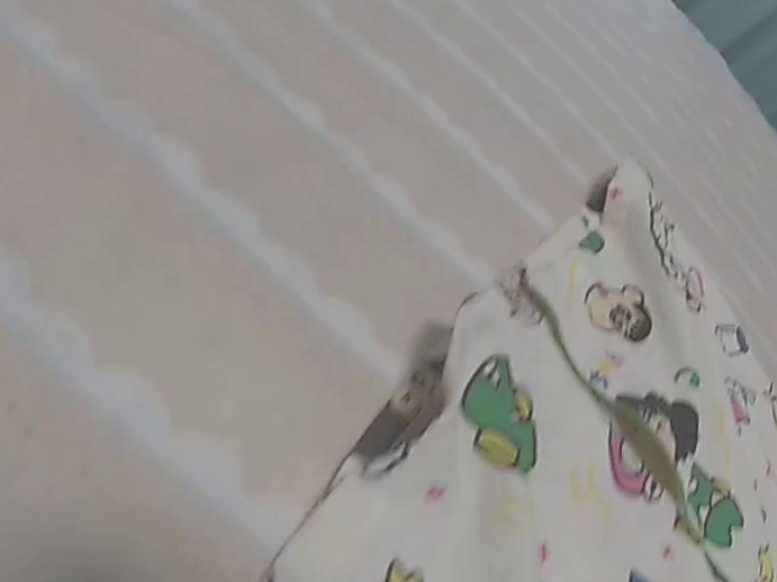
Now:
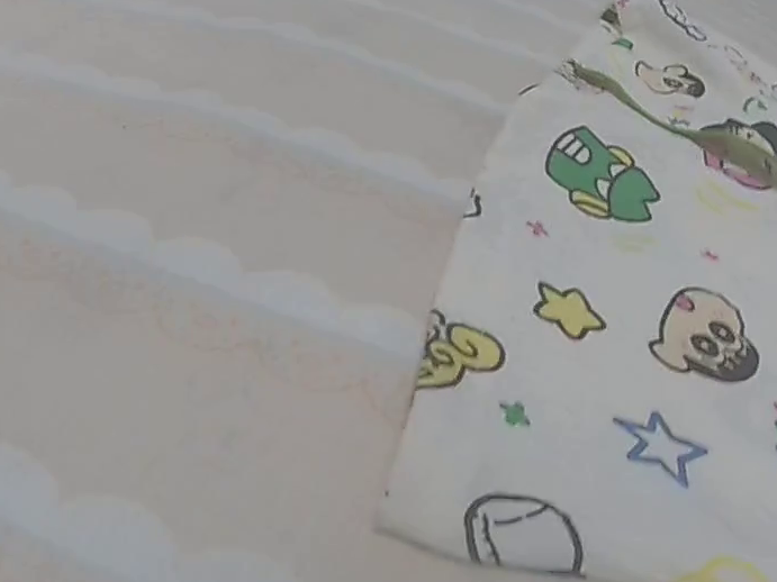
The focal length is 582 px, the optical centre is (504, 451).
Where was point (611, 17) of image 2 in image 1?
[597, 202]
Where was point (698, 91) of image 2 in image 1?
[640, 333]
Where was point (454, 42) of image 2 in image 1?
[397, 199]
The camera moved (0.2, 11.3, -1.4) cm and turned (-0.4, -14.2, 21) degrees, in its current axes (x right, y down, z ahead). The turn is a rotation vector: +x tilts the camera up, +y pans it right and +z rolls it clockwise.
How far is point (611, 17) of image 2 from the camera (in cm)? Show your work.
In image 1: (597, 202)
Lens distortion: too large to triangulate
Depth ≈ 34.8 cm
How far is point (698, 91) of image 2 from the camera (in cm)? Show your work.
In image 1: (640, 333)
Lens distortion: too large to triangulate
Depth ≈ 29.9 cm
